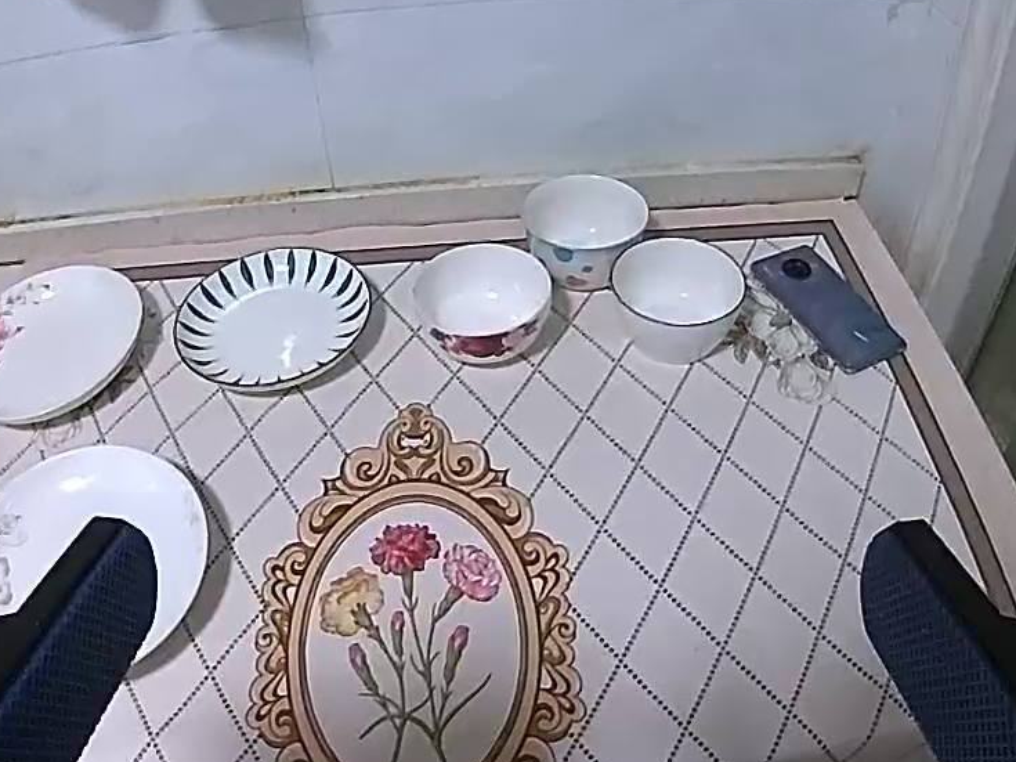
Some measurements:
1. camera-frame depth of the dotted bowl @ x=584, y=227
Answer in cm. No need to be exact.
Approx. 81 cm.
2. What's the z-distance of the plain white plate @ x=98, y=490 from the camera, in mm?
Approx. 630 mm.
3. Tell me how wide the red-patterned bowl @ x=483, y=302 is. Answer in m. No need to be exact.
Approx. 0.12 m.
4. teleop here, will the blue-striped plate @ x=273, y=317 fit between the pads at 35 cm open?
Yes.
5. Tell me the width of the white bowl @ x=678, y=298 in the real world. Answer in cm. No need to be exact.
Approx. 11 cm.
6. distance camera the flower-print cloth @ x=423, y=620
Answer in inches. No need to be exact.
Approx. 22 in.
